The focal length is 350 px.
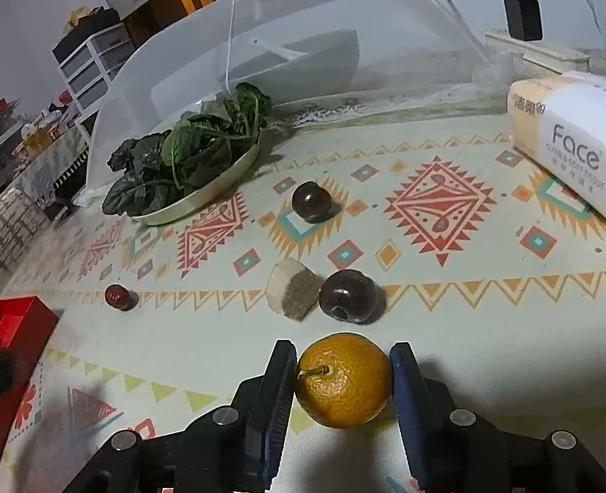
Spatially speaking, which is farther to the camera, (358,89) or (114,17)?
(114,17)

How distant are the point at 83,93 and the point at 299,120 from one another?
1.537 m

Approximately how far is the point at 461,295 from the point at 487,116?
206 millimetres

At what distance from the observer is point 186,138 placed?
29.3cm

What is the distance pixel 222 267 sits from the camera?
24.0 centimetres

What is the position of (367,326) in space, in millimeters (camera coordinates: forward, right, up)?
(162, 31, -39)

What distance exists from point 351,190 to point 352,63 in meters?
0.177

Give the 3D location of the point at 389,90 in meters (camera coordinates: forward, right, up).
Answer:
(0.309, 0.083, 0.156)

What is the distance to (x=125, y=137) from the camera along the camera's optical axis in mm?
512

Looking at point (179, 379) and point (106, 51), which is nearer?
point (179, 379)

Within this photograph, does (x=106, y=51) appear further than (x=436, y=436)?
Yes

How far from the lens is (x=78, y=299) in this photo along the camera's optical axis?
0.985 ft

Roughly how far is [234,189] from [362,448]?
0.261 meters

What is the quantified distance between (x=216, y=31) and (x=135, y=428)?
0.502 meters

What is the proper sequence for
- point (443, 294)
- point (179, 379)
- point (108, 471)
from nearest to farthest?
point (108, 471) < point (443, 294) < point (179, 379)

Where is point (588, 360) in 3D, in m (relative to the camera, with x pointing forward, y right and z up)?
(0.102, 0.119, -0.047)

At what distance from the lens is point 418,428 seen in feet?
0.233

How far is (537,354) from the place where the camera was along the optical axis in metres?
0.116

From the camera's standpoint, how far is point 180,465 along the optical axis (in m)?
0.059

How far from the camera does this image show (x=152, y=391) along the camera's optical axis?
7.10 inches

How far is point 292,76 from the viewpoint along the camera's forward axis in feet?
1.079

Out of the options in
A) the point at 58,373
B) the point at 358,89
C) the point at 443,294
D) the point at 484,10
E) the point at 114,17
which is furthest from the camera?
the point at 114,17

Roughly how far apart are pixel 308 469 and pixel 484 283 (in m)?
0.120
